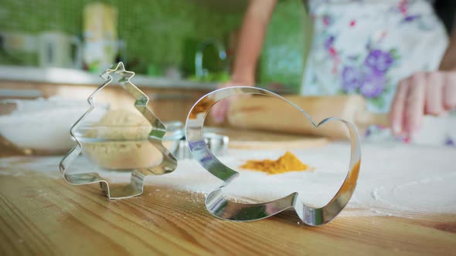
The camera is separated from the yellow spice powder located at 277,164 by 358 millimeters.
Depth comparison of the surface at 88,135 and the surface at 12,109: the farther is the surface at 12,109.
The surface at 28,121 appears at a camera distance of 376 millimeters.
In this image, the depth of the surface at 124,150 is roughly 335 millimeters.
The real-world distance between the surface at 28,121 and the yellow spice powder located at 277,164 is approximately 215 millimeters.
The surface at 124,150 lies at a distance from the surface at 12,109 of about 124 millimeters.
